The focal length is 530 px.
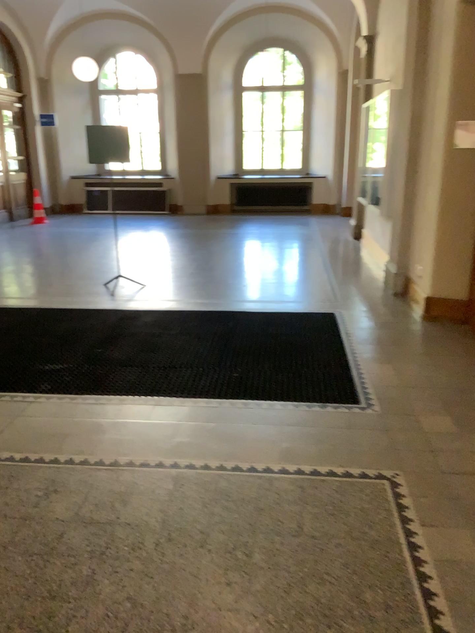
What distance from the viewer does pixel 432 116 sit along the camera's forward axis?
4.74 m

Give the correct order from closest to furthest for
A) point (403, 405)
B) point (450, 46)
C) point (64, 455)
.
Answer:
point (64, 455)
point (403, 405)
point (450, 46)

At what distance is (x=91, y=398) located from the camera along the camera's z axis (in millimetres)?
3432

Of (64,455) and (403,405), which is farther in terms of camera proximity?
(403,405)

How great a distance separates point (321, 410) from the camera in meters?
3.24

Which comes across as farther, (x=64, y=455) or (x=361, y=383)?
(x=361, y=383)

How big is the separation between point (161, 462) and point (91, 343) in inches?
74.2

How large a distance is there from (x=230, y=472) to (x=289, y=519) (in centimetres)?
43

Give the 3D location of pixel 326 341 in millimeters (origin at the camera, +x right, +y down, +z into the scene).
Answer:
(743, 262, 4379)

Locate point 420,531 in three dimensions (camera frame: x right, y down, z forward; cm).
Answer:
(77, 93, 221)

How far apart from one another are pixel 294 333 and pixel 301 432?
5.36 ft

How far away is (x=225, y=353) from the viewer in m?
4.14

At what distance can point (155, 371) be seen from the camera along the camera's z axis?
383 centimetres

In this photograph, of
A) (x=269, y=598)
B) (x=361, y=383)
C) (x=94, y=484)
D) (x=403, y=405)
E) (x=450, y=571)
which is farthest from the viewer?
(x=361, y=383)

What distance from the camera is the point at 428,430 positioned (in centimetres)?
301

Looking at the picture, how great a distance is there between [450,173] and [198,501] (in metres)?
3.61

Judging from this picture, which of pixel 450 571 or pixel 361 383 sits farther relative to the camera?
pixel 361 383

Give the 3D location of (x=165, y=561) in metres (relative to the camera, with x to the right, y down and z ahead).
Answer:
(-0.28, 0.98, 2.07)

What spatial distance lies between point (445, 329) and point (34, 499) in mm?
3642

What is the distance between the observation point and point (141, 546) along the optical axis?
7.05ft

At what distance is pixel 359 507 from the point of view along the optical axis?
7.77ft

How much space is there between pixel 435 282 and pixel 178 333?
2378mm

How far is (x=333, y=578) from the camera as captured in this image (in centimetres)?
198
